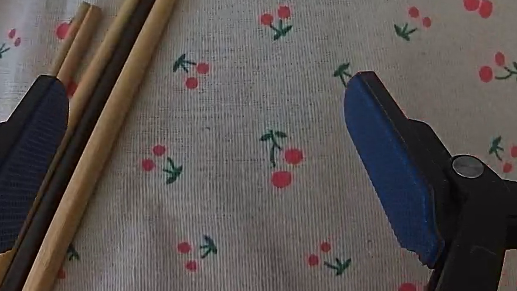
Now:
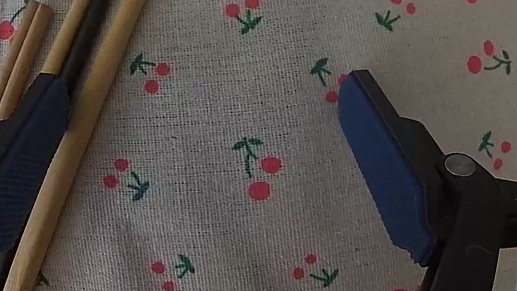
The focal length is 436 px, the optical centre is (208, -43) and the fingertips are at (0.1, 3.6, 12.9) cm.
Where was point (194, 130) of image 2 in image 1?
[226, 122]
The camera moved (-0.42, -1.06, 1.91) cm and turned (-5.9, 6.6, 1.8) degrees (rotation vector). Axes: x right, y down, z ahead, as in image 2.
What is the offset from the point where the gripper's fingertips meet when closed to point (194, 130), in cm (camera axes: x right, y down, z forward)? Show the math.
In image 1: (226, 122)
Lens distortion: small
Without the rotation = (226, 122) rotated by (5.9, -6.6, -1.8) degrees = (180, 73)
Shift in y = 73 - 130 = -57 px
Pixels from centre = 73 - (-43) = 116 px
Depth = (focal length × move down - pixels from centre × move ahead) / shift = (436 × (-1.06) - 116 × 1.91) / (-57) = (-462.16 - 221.56) / (-57) = -683.72 / (-57) = 12.0 cm
Right of the camera ≈ -0.4 cm
Down from the camera ≈ 5.0 cm
Offset = (right, down, depth) - fingertips = (-0.4, 5.0, 12.0) - (0.1, 3.6, 12.9) = (-0.5, 1.4, -0.9) cm
If I closed now, would that point be between the fingertips? maybe
